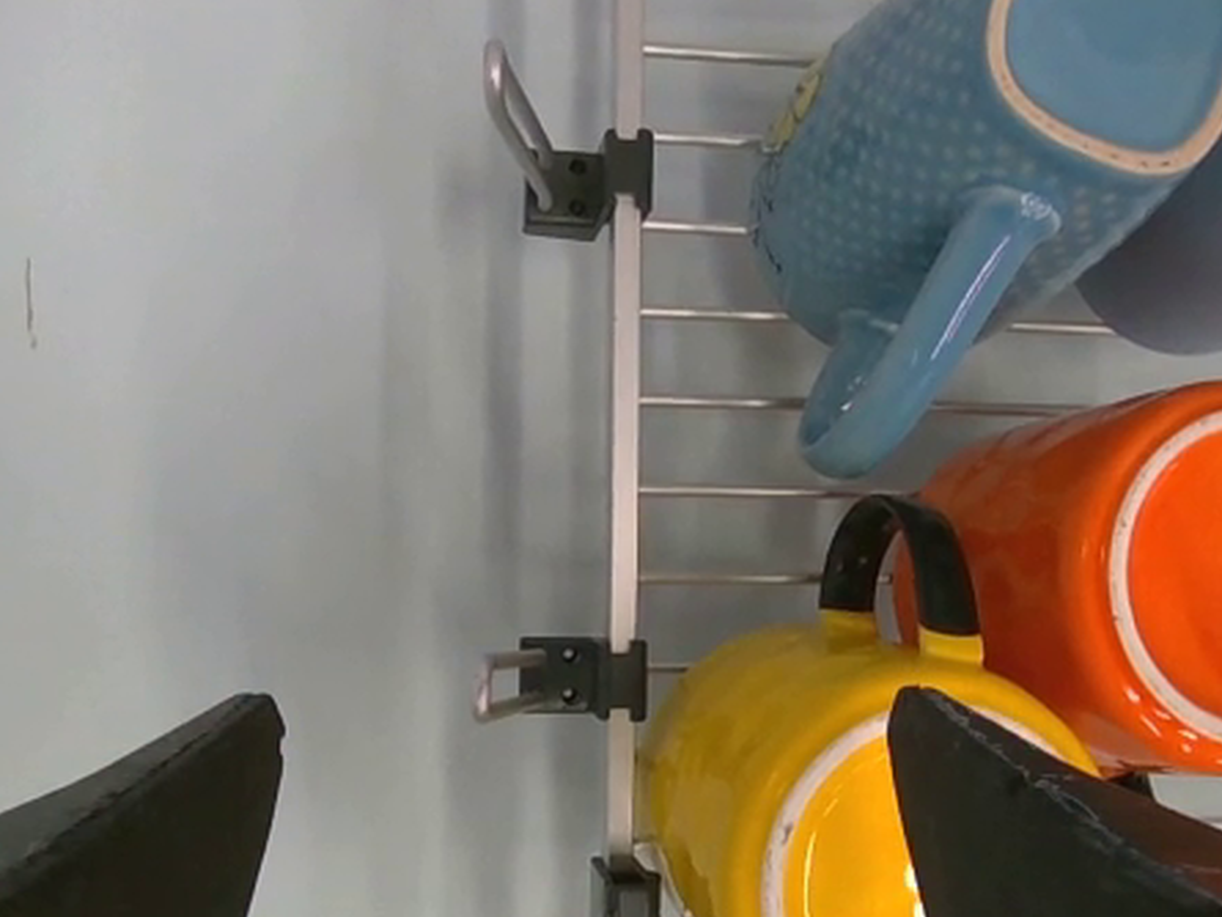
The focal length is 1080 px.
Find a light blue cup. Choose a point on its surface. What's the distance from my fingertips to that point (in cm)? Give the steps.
Where the fingertips would meet: pixel (581, 715), depth ~ 14.9 cm
Light blue cup: pixel (1028, 97), depth ~ 18.7 cm
Ahead = object depth - fingertip depth = 18.7 - 14.9 = 3.8 cm
Right of the fingertips ~ 7.8 cm
Down from the fingertips ~ -10.4 cm
Distance = sqrt(ahead**2 + right**2 + down**2) = sqrt(3.8**2 + 7.8**2 + (-10.4)**2) = 13.5 cm
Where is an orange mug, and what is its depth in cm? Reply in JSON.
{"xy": [1198, 558], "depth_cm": 21.5}
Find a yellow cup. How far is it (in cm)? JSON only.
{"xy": [770, 819], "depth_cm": 19.8}
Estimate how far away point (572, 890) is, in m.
0.321
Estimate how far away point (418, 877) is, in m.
0.315
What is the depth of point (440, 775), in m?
0.316
